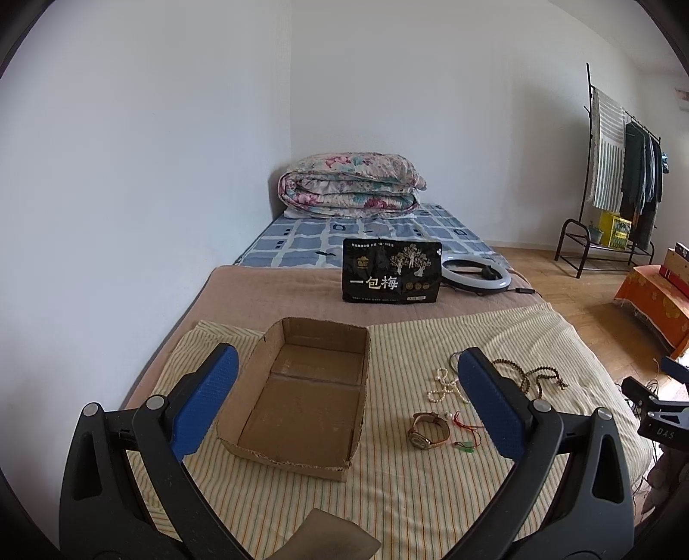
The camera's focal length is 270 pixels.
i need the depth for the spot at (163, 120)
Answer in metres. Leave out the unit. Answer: 0.41
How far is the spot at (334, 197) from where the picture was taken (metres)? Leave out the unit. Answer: 1.30
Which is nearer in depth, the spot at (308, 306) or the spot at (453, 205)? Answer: spot at (308, 306)
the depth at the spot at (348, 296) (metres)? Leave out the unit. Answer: 0.63
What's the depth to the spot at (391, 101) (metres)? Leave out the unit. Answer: 1.47
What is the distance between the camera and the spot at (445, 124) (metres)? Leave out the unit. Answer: 1.53
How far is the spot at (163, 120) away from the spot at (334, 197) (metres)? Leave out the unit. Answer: 0.96
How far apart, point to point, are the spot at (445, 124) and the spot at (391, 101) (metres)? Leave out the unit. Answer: 0.40
